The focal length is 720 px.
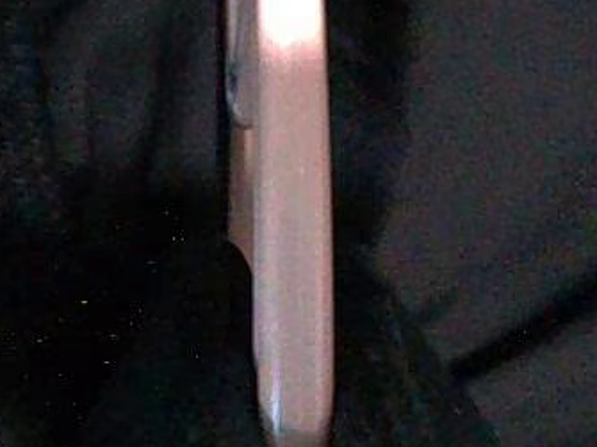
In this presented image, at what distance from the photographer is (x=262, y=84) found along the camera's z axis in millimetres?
62

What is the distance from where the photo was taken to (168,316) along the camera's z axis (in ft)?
0.22

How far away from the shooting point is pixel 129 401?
0.06 metres

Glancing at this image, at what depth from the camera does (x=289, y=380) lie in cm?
6.3

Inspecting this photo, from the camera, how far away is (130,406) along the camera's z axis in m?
0.06

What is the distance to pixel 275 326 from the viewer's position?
0.06m

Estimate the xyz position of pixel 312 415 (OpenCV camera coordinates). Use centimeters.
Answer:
(0.1, 1.6, 6.2)

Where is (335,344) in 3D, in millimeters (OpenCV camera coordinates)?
(3, 11, 67)

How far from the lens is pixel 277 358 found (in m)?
0.06

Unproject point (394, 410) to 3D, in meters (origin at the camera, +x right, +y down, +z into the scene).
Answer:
(0.008, 0.016, 0.062)

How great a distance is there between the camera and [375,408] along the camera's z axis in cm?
6.2

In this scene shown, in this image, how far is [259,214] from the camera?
0.202ft
